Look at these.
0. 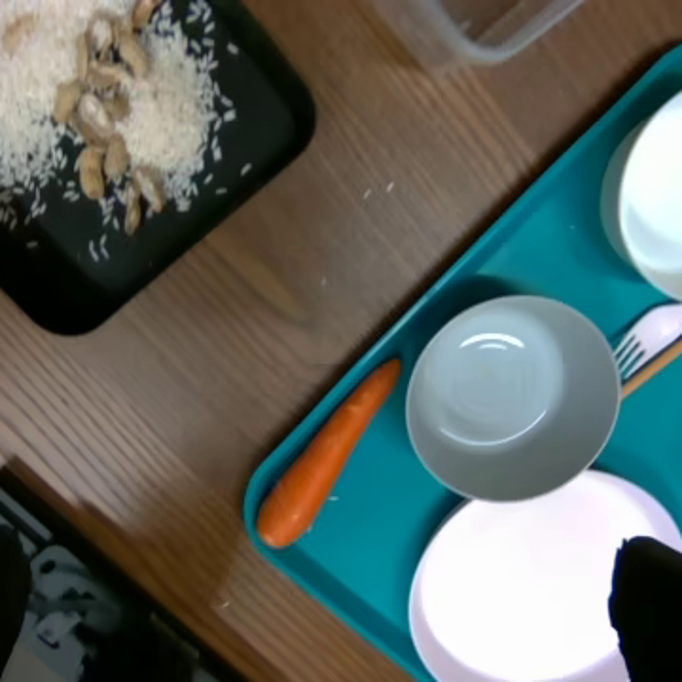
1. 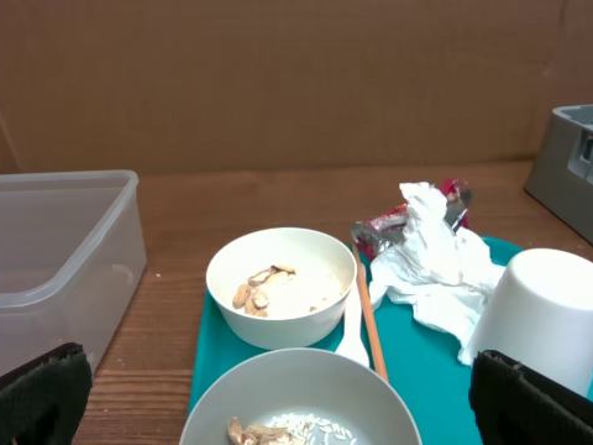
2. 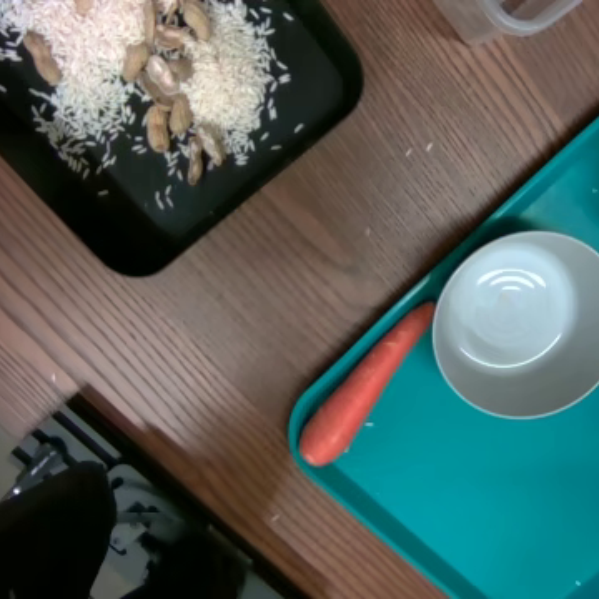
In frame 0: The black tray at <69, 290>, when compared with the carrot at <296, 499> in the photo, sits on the left.
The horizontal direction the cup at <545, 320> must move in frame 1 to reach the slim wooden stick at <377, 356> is left.
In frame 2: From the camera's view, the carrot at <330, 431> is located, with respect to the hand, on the left.
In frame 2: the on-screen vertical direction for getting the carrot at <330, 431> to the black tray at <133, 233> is up
